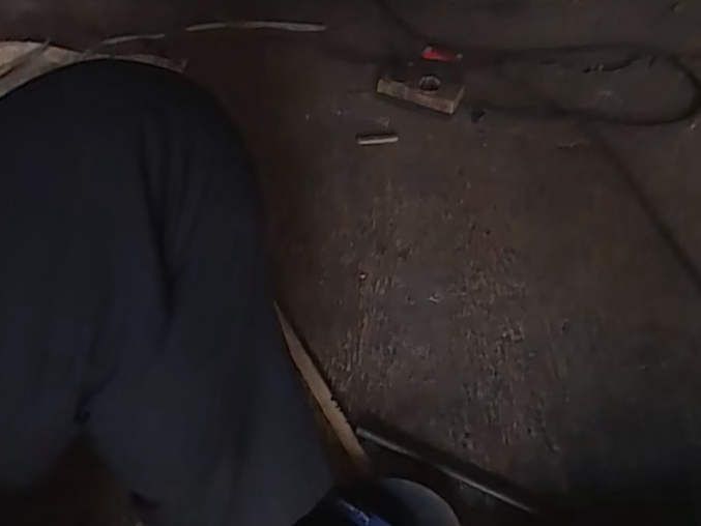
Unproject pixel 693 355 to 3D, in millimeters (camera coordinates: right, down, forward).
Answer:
(417, 113, 700)

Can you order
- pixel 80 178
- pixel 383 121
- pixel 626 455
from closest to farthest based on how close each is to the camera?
1. pixel 80 178
2. pixel 626 455
3. pixel 383 121

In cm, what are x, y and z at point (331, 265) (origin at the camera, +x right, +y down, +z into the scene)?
(-2.5, 0.3, 76.2)

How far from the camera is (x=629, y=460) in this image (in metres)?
0.62

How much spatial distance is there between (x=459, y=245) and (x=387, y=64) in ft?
1.46

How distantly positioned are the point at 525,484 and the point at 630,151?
0.58 m

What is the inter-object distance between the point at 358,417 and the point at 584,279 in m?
0.36

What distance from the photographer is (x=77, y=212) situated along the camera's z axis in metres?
0.28

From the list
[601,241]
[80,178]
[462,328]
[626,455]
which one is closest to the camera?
[80,178]

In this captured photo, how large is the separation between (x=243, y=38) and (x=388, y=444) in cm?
81.3

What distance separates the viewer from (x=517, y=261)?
2.548 ft

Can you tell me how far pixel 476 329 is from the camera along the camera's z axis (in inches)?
28.22

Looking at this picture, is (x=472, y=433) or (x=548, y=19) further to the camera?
(x=548, y=19)

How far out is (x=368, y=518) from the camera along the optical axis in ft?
1.79

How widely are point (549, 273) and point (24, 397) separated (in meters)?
0.65

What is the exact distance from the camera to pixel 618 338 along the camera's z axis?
71.8 centimetres

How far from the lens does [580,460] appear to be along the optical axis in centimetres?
62.6

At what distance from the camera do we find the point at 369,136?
92.0 centimetres

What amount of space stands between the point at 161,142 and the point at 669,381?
0.65 metres

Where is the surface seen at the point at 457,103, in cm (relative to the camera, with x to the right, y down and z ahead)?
(17.0, -25.5, 91.6)

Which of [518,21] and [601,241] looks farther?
[518,21]

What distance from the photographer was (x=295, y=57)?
109.0 centimetres
